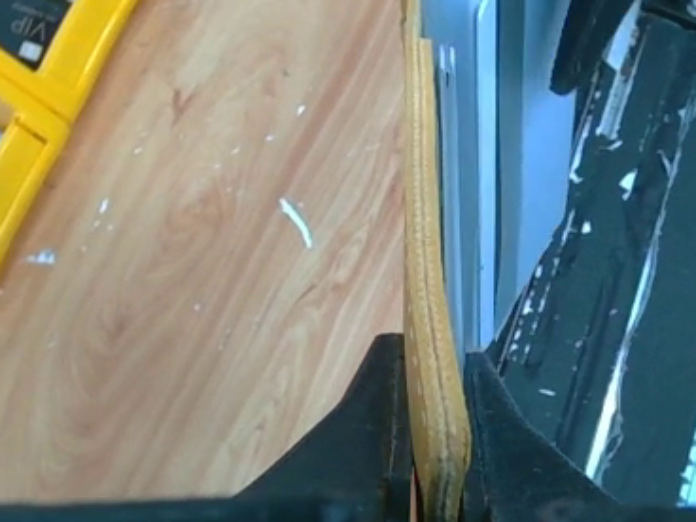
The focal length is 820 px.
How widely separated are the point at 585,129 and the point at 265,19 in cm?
21.1

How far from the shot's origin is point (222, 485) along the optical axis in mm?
430

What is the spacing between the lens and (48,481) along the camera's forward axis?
0.43 metres

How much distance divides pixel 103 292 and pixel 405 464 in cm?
38.9

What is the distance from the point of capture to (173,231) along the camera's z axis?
0.47m

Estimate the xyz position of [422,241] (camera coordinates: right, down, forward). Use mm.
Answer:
(9, -2, 94)

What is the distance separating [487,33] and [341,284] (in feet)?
1.14

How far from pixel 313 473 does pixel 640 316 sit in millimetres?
416

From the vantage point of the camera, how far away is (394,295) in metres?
0.47

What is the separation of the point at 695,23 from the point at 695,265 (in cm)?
17.2

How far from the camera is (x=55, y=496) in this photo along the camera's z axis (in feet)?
1.40

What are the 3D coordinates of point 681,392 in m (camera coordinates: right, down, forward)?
(0.193, 0.076, 0.452)

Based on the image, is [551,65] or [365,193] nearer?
[551,65]

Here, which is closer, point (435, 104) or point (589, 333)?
point (435, 104)

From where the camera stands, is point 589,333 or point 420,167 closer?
point 420,167

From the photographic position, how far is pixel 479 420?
0.10 metres

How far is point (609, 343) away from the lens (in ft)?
1.51

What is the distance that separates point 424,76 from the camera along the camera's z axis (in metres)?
0.10

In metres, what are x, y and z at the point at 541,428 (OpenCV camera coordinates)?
(0.109, 0.093, 0.445)

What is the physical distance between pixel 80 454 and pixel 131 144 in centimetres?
17.4

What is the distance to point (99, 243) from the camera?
0.47m

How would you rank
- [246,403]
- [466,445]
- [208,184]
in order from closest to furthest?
[466,445] < [246,403] < [208,184]

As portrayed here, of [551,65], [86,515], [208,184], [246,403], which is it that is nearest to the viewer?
[86,515]
